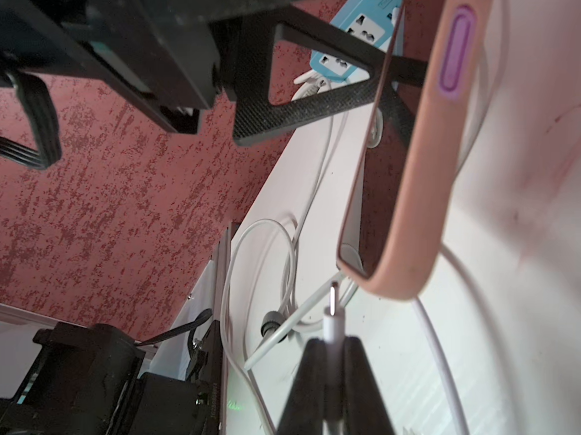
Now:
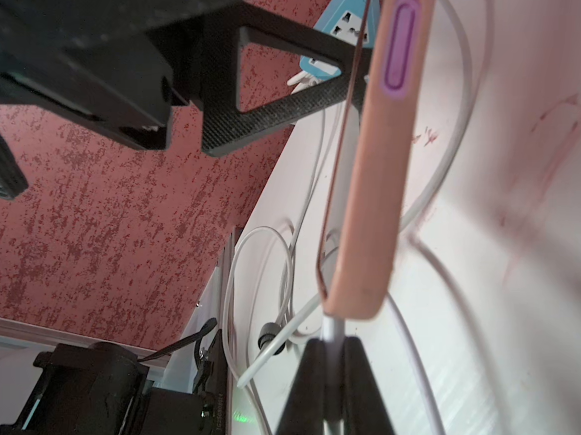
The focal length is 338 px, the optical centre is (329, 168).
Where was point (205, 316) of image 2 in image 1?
[198, 308]
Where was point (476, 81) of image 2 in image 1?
[491, 88]
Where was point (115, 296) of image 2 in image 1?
[106, 284]
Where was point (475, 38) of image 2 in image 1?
[491, 46]
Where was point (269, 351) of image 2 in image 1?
[275, 338]
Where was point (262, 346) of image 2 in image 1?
[265, 333]
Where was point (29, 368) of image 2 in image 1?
[28, 344]
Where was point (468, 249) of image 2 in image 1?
[480, 242]
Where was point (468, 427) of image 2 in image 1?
[480, 404]
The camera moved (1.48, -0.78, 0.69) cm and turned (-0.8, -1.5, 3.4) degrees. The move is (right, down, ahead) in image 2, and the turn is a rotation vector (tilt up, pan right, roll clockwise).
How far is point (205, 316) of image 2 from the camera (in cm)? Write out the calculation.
Match in image 1: (198, 308)
Lens distortion: small, but non-square pixels can throw off triangulation
Depth ≈ 53.0 cm
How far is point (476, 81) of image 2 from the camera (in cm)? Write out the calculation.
Match in image 1: (491, 88)
Lens distortion: small
With the camera's turn undone = (491, 88) rotated by (0.8, 1.5, -3.4) degrees = (497, 72)
Parallax in x = 497 - 476 = 21 px
Pixels from centre = 497 - 329 = 168 px
Depth = (focal length * move right - pixels from centre * move ahead) / parallax = (338 * 1.48 - 168 * 0.69) / 21 = (500.24 - 115.92) / 21 = 384.32 / 21 = 18.3 cm
